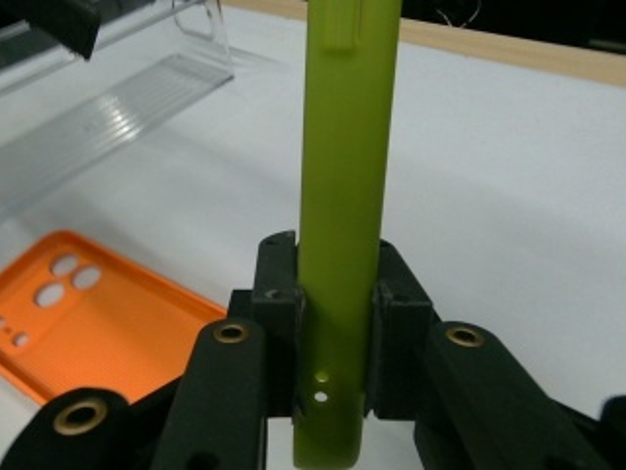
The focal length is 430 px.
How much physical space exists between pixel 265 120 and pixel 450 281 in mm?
187

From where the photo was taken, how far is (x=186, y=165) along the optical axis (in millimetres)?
291

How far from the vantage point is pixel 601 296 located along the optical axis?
0.196 meters

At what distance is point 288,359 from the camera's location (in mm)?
74

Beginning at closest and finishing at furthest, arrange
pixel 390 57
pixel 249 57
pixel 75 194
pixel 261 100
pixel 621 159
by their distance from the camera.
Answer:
1. pixel 390 57
2. pixel 621 159
3. pixel 75 194
4. pixel 261 100
5. pixel 249 57

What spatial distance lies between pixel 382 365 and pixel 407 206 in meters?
0.178

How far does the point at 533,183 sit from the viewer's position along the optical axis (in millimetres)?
248

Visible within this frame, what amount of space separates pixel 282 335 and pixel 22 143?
0.356 meters

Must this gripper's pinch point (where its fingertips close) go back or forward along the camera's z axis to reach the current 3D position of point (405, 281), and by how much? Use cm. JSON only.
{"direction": "back", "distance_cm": 3.2}

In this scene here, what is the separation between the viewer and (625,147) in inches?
10.28

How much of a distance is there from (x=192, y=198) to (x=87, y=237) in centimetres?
6.7

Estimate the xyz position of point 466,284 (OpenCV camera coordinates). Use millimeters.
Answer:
(72, 24, 206)

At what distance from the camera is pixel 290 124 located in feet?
1.031

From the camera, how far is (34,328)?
0.665 ft

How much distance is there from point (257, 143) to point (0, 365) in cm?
19.9

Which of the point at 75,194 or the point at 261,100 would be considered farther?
the point at 261,100

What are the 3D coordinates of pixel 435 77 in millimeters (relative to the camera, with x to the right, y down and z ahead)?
(95, -124, 340)

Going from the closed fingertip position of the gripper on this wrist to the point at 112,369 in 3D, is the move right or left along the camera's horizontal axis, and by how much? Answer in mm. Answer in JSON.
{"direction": "left", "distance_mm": 91}

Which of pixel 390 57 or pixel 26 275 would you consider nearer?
pixel 390 57

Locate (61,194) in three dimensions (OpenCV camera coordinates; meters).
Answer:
(-0.173, -0.028, 0.279)

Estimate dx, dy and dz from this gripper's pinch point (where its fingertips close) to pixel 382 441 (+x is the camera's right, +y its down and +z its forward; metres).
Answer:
(0.025, 0.071, 0.049)

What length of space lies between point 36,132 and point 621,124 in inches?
16.85

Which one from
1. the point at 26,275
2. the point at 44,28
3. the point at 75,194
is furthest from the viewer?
the point at 75,194

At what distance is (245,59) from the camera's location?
39.7 centimetres

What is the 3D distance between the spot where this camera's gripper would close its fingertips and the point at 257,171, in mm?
178

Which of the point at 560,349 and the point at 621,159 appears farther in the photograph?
the point at 621,159

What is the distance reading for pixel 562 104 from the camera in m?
0.297
